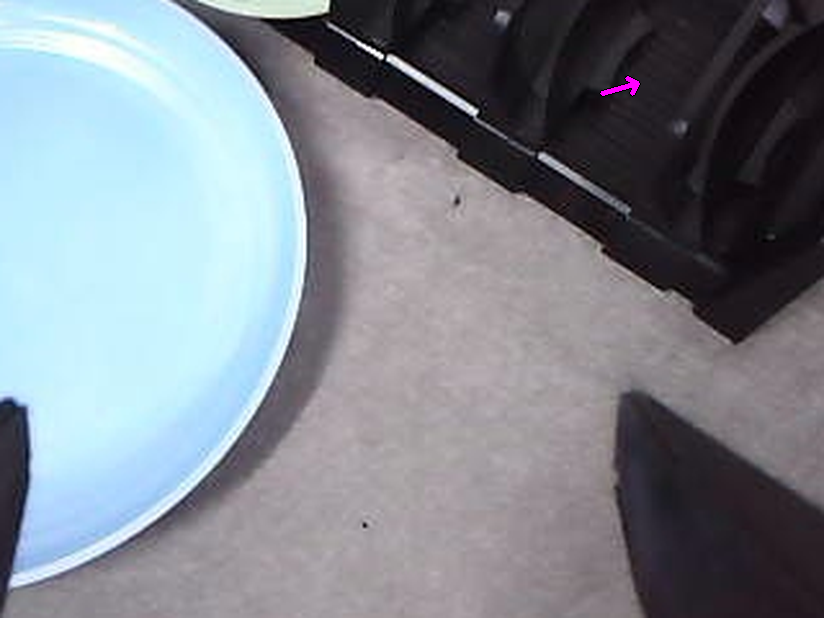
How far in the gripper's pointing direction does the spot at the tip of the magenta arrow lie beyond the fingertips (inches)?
10.7in.
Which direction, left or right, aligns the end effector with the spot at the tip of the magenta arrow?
Right.
